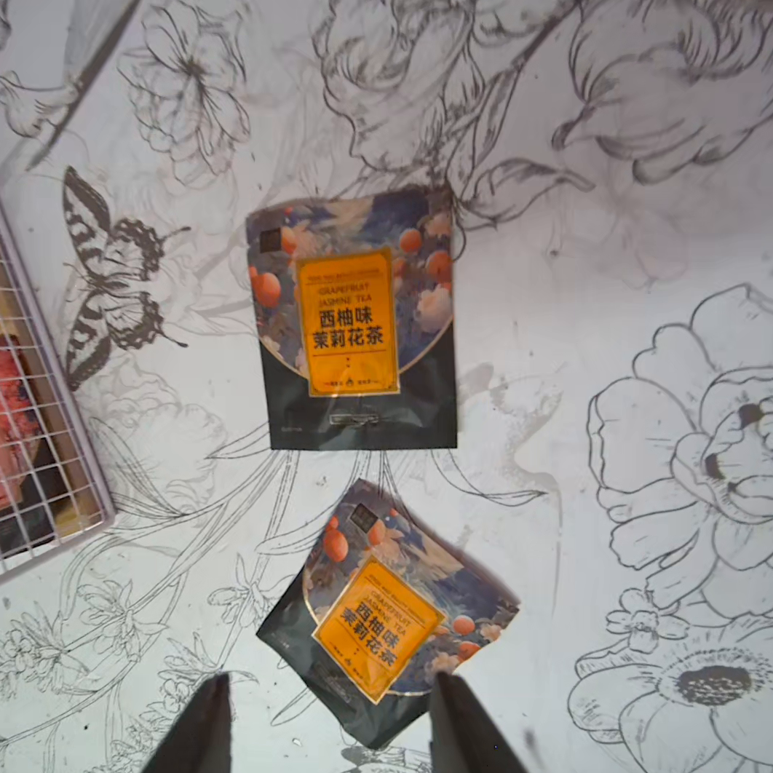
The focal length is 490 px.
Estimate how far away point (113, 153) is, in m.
0.208
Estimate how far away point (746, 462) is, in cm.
16.3
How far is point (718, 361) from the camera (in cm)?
16.1
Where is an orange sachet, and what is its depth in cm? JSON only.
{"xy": [389, 621], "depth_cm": 19.9}
